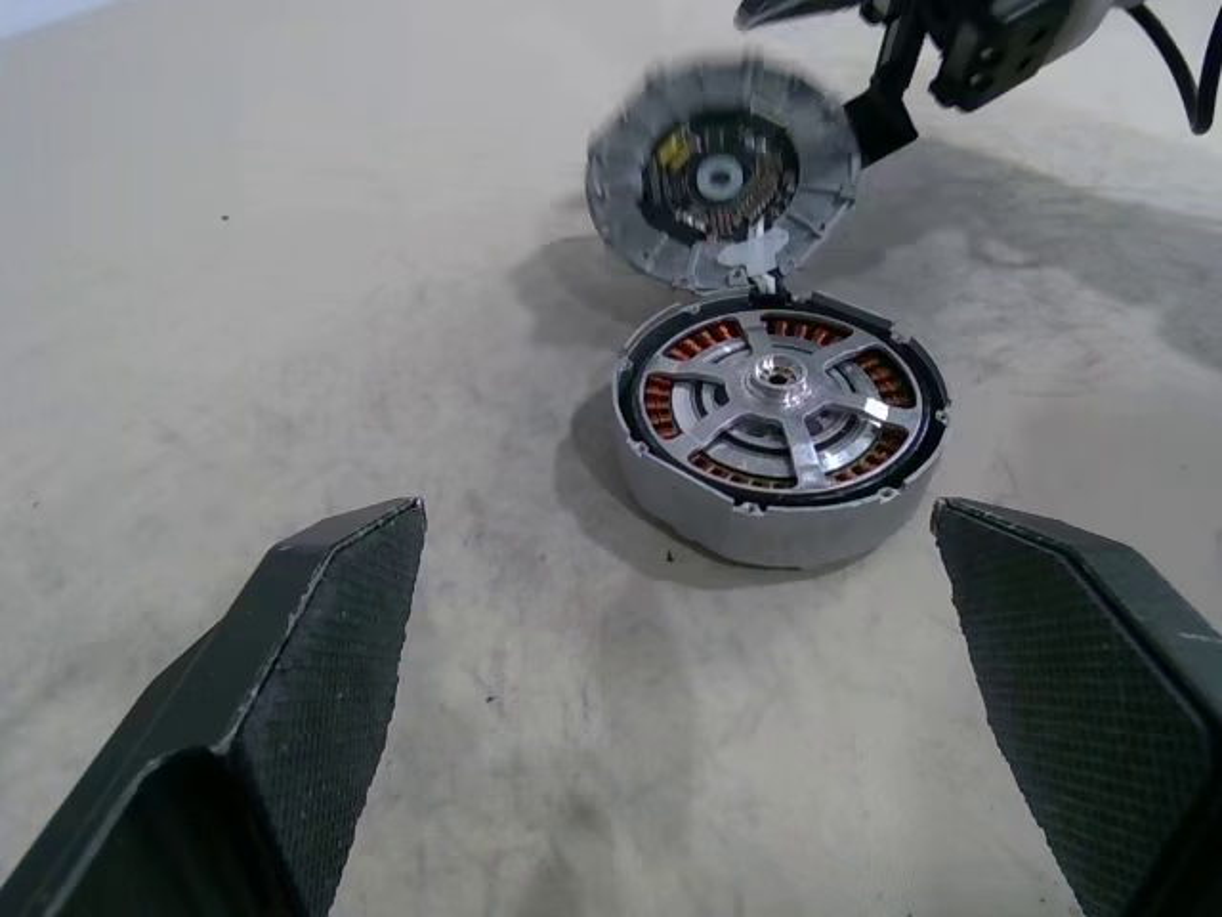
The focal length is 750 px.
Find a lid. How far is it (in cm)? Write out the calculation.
Location: (722, 172)
Edges: (636, 267), (809, 81)
Span in pixels = √((809 − 636)² + (267 − 81)²) = 254 px
Physical span ≈ 8.0 cm
Distance from the camera = focal length × physical span / span in pixels = 750 × 8.0 / 254 = 23.6 cm
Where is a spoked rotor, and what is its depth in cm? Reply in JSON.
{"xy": [783, 394], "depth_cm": 20.2}
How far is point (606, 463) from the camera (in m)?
0.227
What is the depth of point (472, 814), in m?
0.157
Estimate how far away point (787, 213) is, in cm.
23.9
